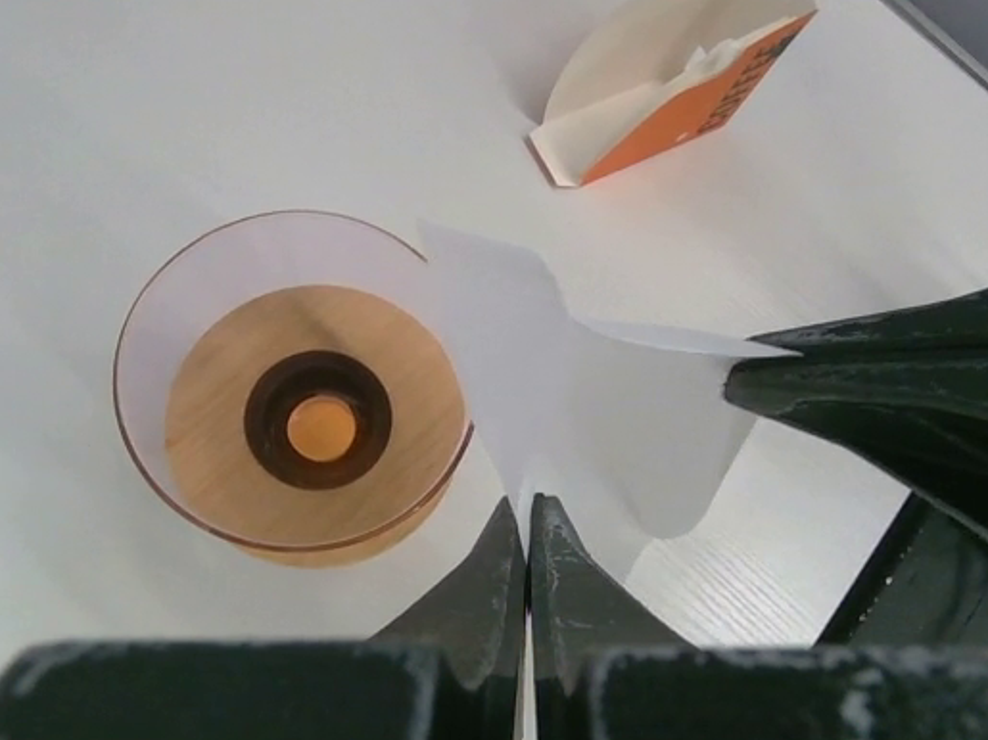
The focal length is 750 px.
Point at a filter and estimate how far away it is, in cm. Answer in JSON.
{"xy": [292, 407], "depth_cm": 31.7}
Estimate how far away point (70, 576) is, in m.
0.40
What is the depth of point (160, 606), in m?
0.41
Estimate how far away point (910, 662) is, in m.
0.03
